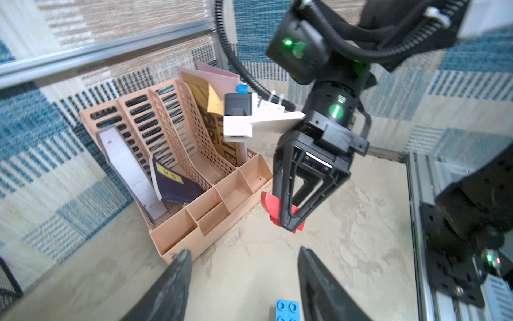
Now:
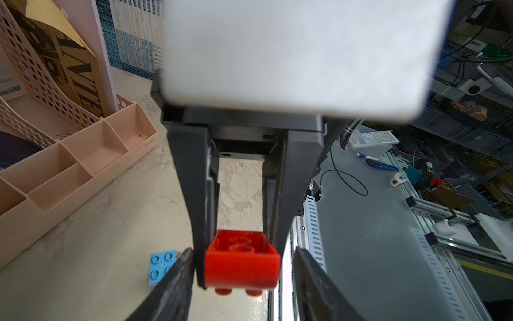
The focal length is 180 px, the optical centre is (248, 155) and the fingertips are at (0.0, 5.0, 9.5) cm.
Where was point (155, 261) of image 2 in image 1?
[280, 307]
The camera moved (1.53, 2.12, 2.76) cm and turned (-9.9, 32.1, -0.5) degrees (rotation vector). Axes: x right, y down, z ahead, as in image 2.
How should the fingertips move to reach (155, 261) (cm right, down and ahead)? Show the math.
In image 1: (280, 307)
Lens distortion: small
Corrected for the turn = (280, 307) rotated by (9.9, -32.1, 0.5) degrees = (176, 267)
Parallax in x = 176 − 155 = 21 px
Pixels from centre = 176 − 248 = -72 px
Depth = (focal length × move right − pixels from centre × move ahead) / parallax = (180 × 1.53 − (-72) × 2.76) / 21 = (275.4 − (-198.72)) / 21 = 474.12 / 21 = 22.6 cm
Right of the camera ≈ -11.7 cm
Down from the camera ≈ 12.4 cm
From the fingertips = (right, down, depth) − fingertips = (-11.7, 12.4, 22.6) − (0.0, 5.0, 9.5) = (-11.7, 7.4, 13.1) cm
Would the fingertips close on that exact spot? no
